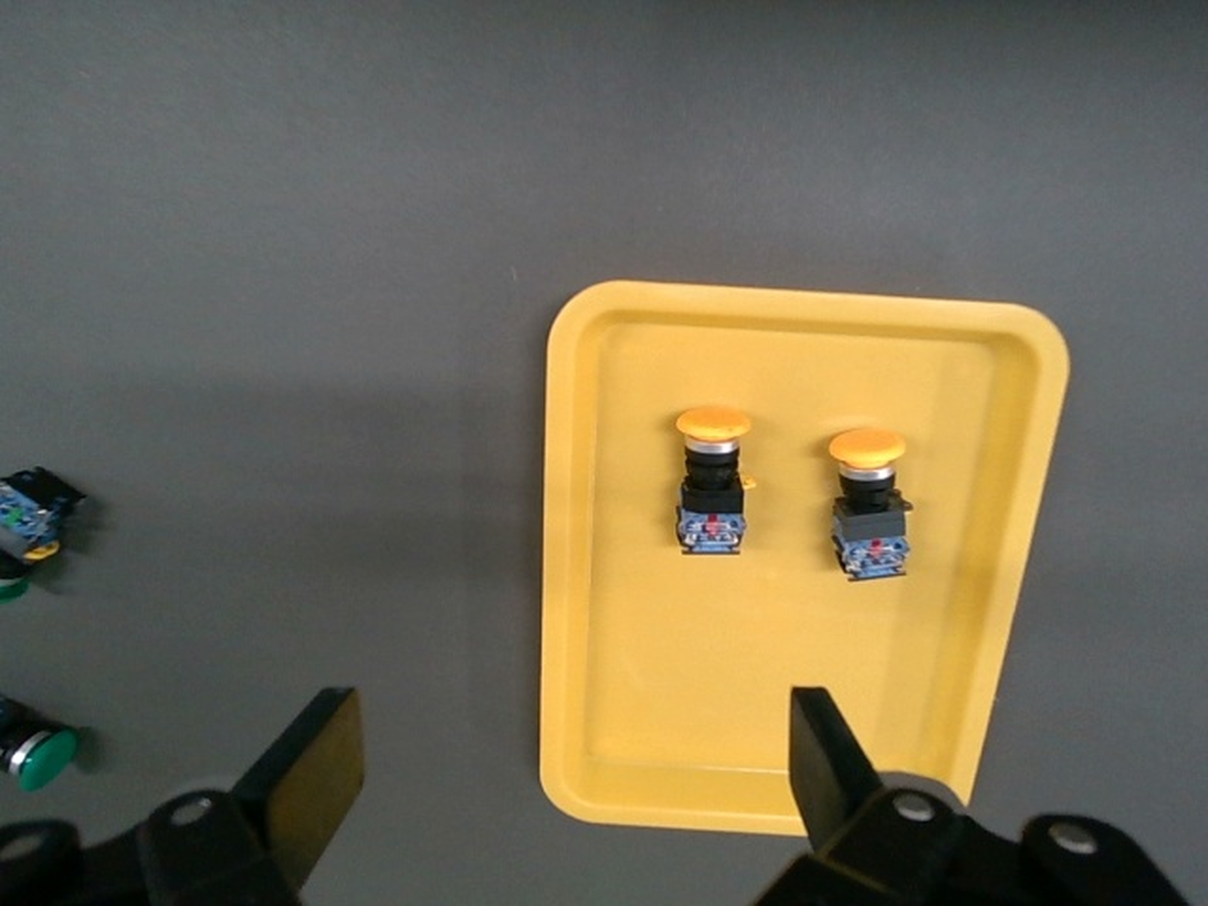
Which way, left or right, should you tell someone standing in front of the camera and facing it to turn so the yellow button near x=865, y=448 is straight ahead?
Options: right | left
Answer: left
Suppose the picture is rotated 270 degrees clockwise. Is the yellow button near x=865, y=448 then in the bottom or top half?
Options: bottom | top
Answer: top
